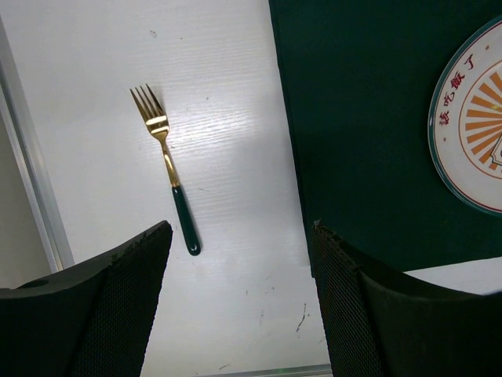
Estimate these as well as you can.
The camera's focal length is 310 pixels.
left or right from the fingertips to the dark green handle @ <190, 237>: left
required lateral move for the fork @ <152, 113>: left
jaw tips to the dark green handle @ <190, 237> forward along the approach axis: 9.9 cm
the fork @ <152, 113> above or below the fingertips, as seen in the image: above
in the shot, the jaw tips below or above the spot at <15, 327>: above
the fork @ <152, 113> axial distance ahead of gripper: 18.7 cm
